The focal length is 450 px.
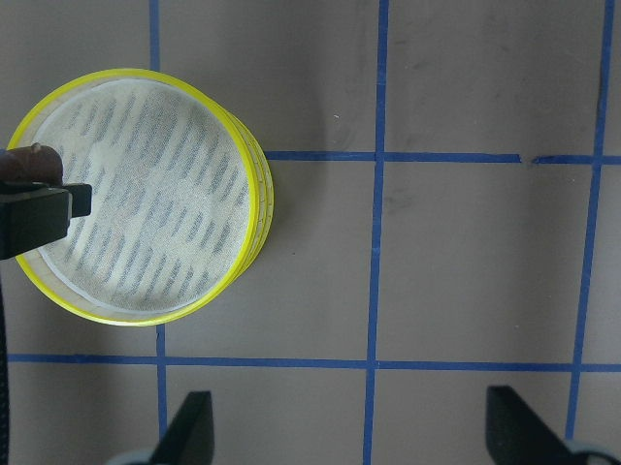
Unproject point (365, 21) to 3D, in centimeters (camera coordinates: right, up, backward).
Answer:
(5.1, 21.8, -46.8)

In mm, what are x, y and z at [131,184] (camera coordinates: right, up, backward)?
(-169, 41, -408)

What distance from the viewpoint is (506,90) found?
475 mm

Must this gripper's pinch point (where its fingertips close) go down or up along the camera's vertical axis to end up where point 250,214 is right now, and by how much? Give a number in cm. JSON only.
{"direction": "up", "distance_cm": 7.3}

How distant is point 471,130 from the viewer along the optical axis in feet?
1.581

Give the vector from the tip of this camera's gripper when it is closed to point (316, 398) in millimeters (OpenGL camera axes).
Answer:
(-10, -139, -367)

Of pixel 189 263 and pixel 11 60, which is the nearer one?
pixel 189 263

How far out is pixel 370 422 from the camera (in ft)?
1.737

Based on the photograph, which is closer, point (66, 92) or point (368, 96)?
point (66, 92)

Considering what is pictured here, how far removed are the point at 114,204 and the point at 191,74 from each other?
0.167 meters

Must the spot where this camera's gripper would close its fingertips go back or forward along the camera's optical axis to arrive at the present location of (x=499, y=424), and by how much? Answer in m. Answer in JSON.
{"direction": "back", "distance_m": 0.024}

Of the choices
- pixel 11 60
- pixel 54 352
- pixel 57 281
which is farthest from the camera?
pixel 54 352

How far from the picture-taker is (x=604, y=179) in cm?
48.6

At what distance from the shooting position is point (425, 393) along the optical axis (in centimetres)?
52.3

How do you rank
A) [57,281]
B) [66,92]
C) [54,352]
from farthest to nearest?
[54,352] → [57,281] → [66,92]

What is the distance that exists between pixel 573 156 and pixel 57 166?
0.491 meters

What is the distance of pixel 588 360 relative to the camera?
0.514 m

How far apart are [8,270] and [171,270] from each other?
0.236 m

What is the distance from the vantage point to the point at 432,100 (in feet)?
1.569

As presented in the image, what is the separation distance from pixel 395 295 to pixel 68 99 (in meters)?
0.375

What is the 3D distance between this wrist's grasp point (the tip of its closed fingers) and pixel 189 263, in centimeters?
28.9

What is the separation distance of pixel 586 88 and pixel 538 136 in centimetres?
7.0

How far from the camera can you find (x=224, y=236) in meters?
0.413

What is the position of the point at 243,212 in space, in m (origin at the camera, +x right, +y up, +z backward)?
(-0.067, 0.016, -0.410)

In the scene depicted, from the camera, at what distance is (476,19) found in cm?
46.6

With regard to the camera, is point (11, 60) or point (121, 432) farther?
point (121, 432)

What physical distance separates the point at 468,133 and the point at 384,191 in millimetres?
108
